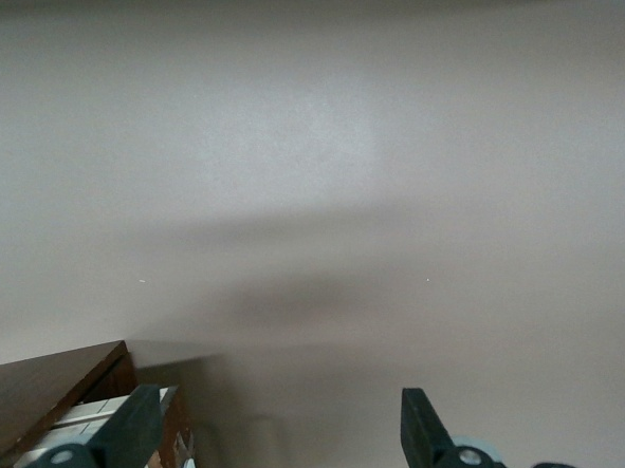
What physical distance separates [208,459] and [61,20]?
53.1 cm

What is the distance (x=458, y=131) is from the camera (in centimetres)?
46.5

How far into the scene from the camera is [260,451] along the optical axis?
51.1cm

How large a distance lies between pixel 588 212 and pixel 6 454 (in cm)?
60.7

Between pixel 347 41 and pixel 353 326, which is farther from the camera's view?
pixel 353 326

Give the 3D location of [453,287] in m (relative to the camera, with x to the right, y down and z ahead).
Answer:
(0.168, 0.065, 0.491)

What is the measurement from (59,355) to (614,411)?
0.695 meters

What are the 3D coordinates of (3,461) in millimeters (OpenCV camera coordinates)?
(-215, 158, 279)

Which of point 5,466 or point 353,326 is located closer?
point 5,466

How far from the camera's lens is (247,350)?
49.0 cm

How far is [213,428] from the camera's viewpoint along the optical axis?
50.3 centimetres

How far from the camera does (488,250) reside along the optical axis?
487mm

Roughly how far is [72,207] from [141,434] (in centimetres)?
40.4

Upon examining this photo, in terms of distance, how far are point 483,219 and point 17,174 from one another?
0.529m

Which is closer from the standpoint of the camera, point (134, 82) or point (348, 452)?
point (134, 82)

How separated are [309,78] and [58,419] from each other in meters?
0.405

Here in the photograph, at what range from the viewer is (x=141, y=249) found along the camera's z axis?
46.6 cm

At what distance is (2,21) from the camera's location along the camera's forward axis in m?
0.424

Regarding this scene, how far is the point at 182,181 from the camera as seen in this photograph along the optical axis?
457 mm

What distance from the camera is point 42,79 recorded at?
0.434m

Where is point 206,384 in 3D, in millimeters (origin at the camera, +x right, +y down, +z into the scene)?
(-129, 183, 493)

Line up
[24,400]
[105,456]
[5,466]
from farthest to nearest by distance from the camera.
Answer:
[24,400]
[5,466]
[105,456]

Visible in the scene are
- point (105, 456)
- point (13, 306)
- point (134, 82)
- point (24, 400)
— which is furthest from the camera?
point (13, 306)
